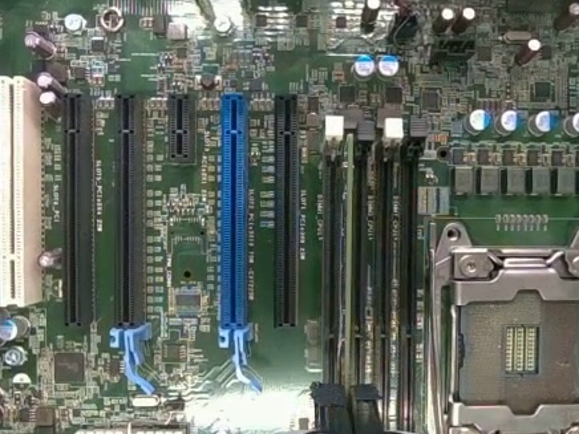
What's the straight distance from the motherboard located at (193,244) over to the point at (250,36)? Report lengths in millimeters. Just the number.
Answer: 86
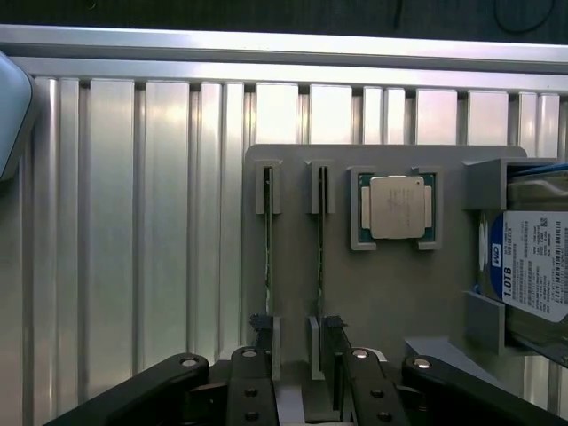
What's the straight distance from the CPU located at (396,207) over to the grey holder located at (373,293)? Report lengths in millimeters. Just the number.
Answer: 65
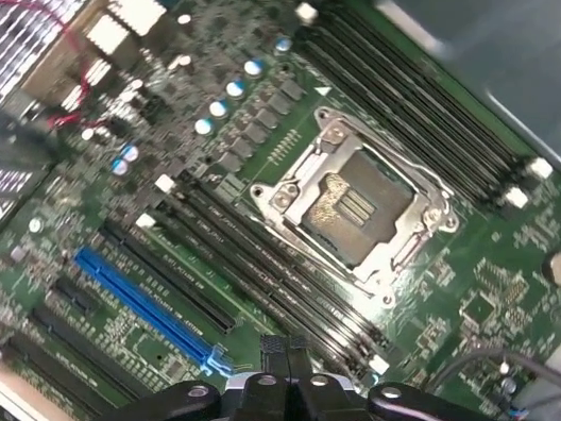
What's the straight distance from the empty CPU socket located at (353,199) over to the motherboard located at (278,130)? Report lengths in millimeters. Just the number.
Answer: 56
